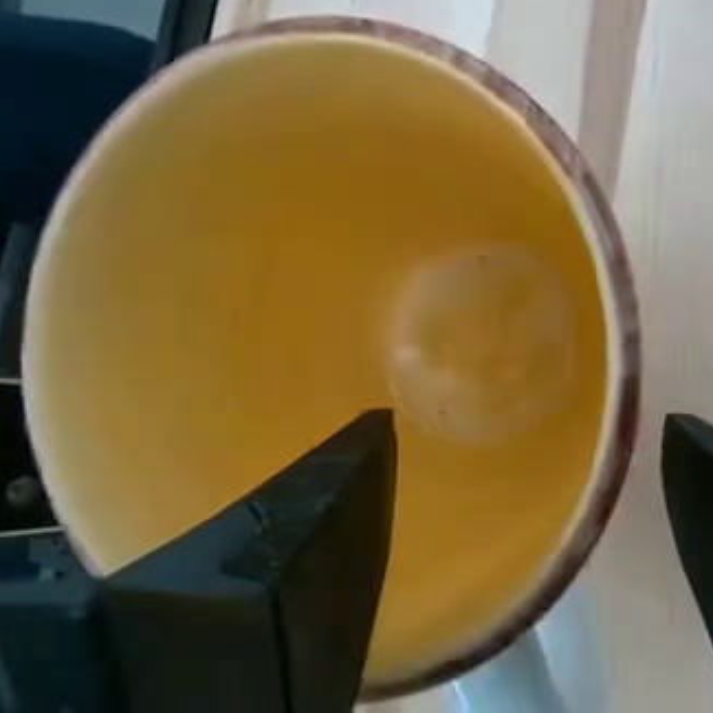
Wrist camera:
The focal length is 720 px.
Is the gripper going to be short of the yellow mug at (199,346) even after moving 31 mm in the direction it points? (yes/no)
No.

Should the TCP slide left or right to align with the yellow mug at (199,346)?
Left.

